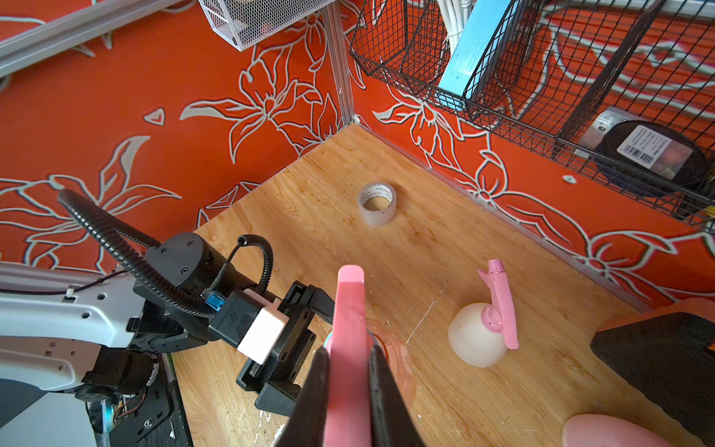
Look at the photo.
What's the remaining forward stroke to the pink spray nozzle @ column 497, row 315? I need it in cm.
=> 15.8 centimeters along the approach axis.
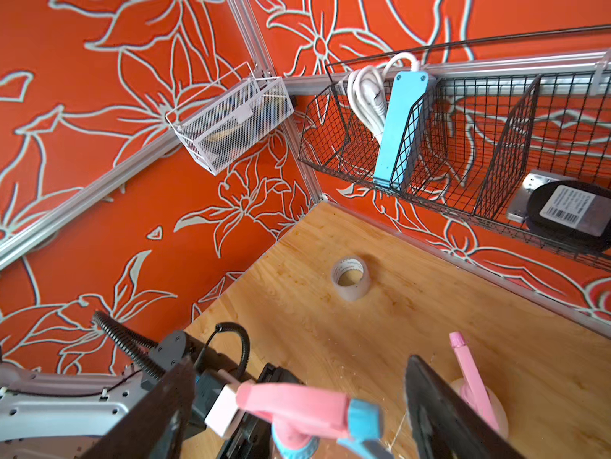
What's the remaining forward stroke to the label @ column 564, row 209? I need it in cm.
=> 19.0 centimeters along the approach axis.
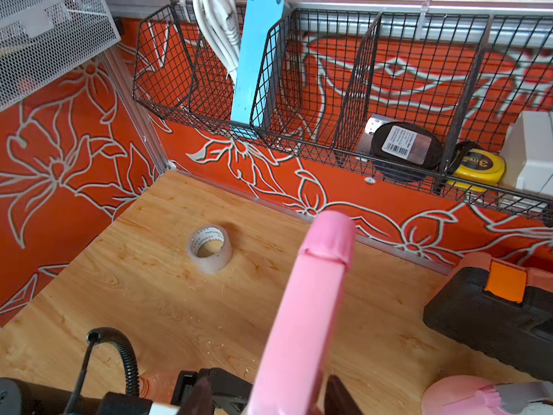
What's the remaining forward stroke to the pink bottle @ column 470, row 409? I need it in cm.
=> 11.8 centimeters along the approach axis.
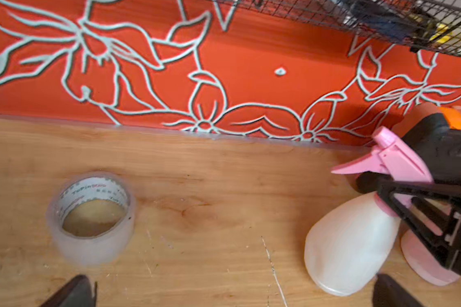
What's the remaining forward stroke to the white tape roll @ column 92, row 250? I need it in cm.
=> 15.1 centimeters along the approach axis.
